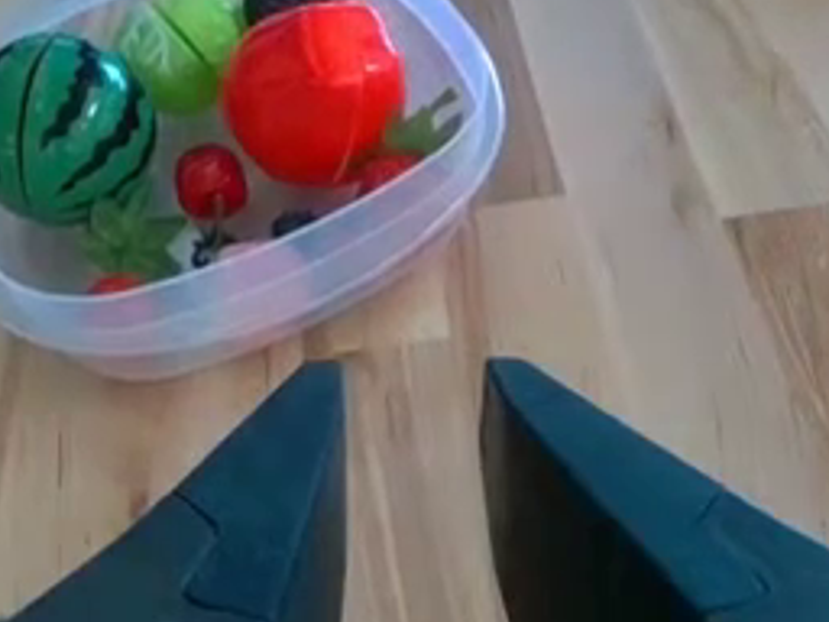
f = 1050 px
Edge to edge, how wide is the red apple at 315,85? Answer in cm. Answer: About 5.6 cm.
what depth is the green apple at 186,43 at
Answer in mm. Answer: About 327 mm.
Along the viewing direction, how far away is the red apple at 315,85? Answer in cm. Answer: About 30.4 cm.
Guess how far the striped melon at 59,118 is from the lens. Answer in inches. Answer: About 11.9 in.
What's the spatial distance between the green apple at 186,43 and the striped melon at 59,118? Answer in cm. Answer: About 4.8 cm.
